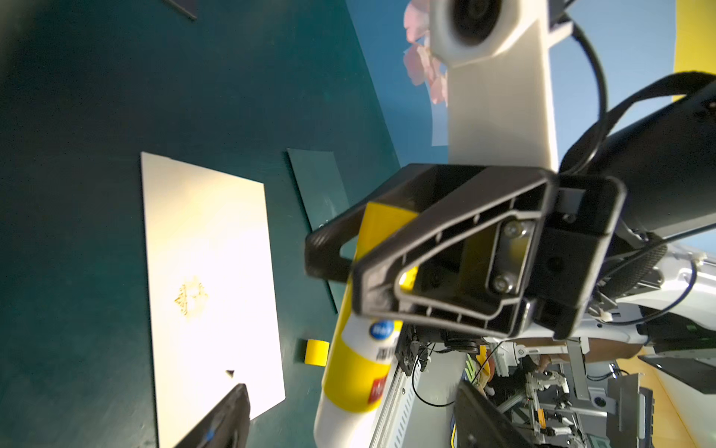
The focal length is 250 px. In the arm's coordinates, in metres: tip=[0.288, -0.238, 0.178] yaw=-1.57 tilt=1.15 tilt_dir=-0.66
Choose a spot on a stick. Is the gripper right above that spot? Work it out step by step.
Stick: at (354, 372)
Going straight down, the gripper lands at: (347, 380)
Offset right in the image ≈ 0.001 m
Offset up in the image ≈ 0.003 m
Image right, in the arm's axes = (cos(yaw), sin(yaw)) = (cos(-1.57), sin(-1.57)) = (0.001, -1.000)
Image up, in the arm's axes = (-sin(yaw), cos(yaw)) = (1.000, 0.001)
Move = offset right · image right + offset up · image up = 0.001 · (0.001, -1.000) + 0.003 · (1.000, 0.001) = (0.003, -0.001) m
Target = tip + move = (0.288, -0.238) + (0.003, -0.001) = (0.291, -0.239) m
Length of the move = √(0.003² + (-0.001)²) = 0.003 m
Lined up (within 0.02 m)? 0.003 < 0.02, so yes
